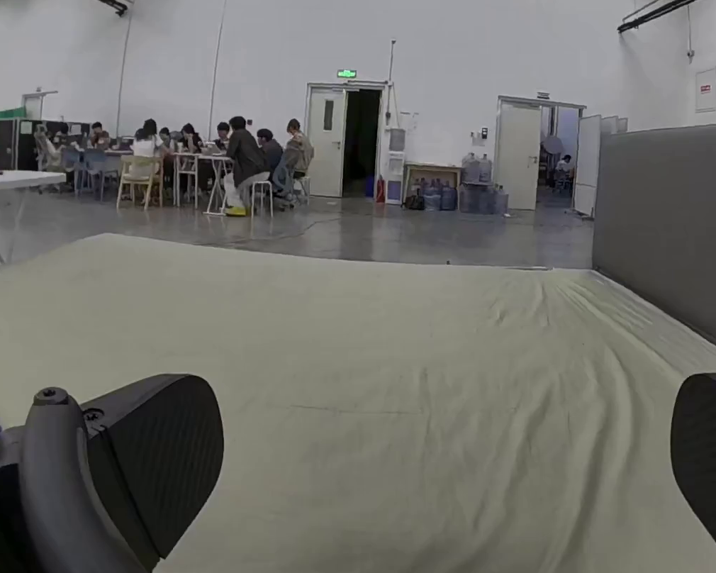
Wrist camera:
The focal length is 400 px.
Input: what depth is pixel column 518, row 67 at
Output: about 6.21 metres
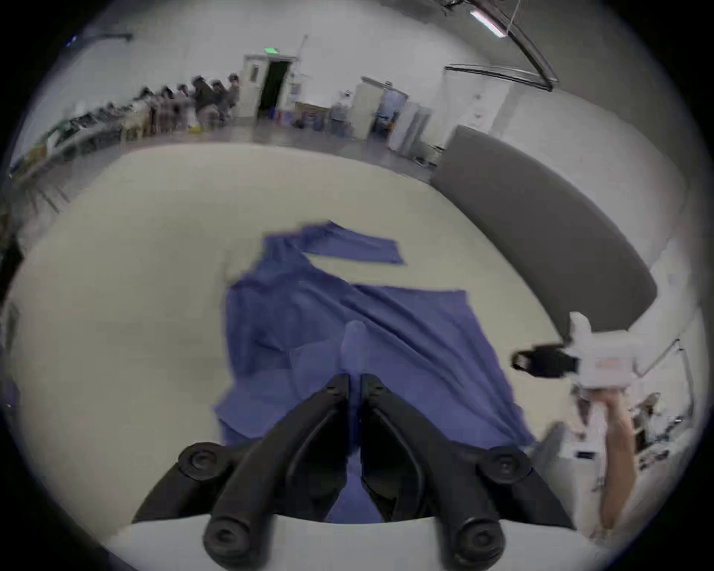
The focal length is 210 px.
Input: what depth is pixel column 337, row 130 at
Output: about 4.96 metres
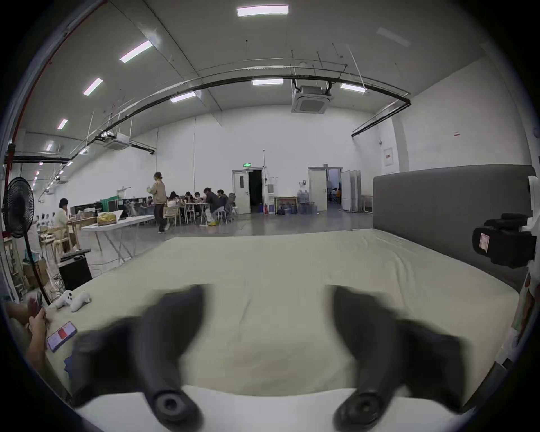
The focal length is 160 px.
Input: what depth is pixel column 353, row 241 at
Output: about 1.03 metres
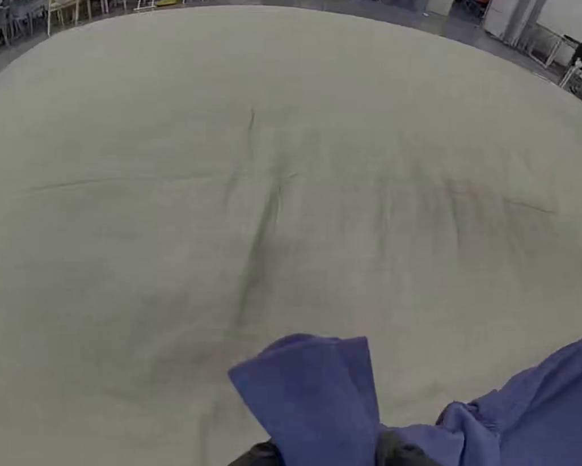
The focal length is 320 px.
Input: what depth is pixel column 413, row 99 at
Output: about 0.44 metres
